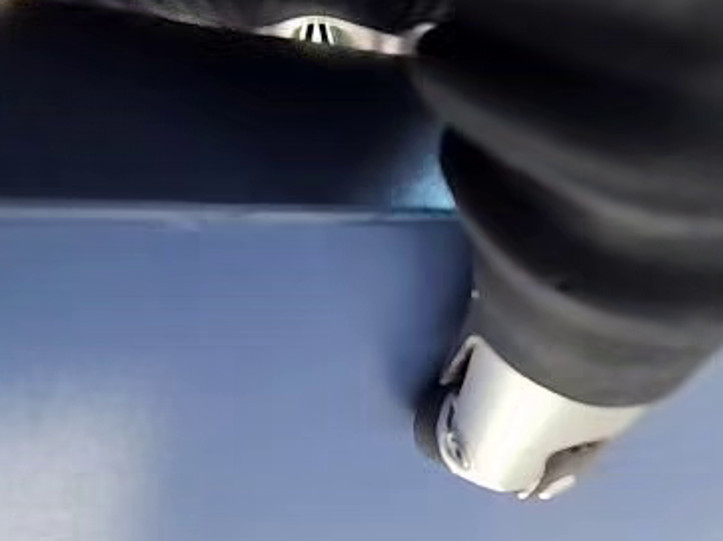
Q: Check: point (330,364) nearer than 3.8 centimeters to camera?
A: no
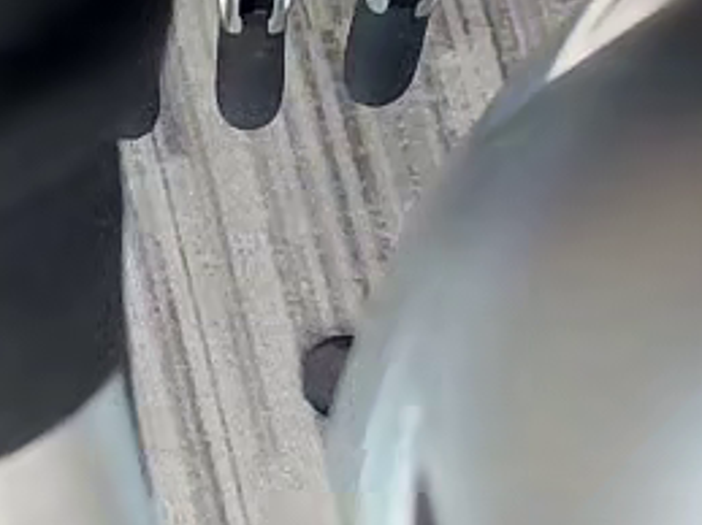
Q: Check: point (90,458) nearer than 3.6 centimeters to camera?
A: no
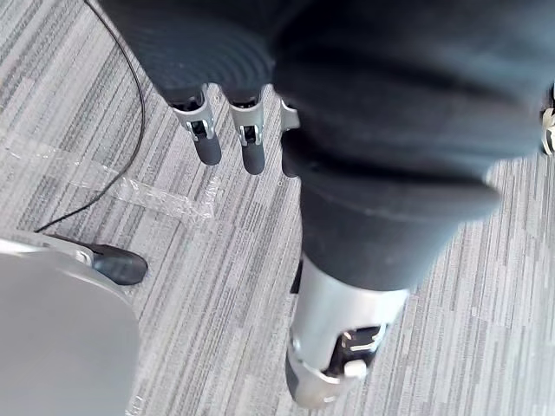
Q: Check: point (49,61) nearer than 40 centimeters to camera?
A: no
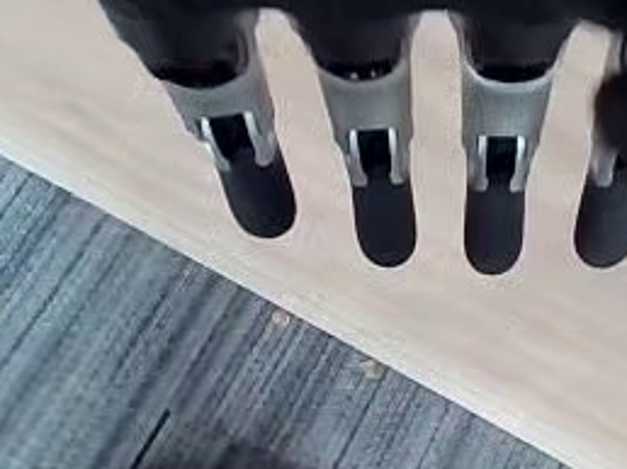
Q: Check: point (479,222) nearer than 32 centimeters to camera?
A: yes
